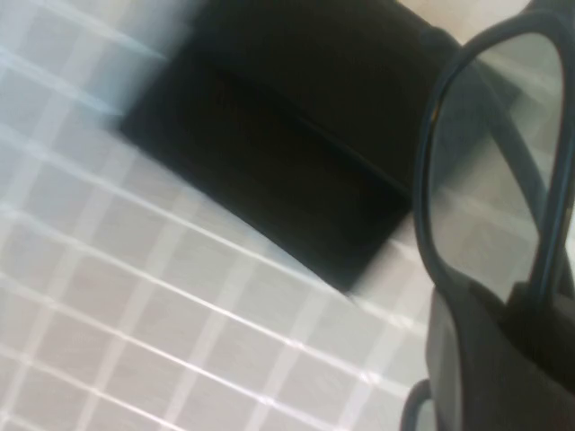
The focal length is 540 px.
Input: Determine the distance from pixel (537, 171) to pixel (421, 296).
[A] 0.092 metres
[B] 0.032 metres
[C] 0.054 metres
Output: A
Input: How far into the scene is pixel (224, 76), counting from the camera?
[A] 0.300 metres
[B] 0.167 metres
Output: A
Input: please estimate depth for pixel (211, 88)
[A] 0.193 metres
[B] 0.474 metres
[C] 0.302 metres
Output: C
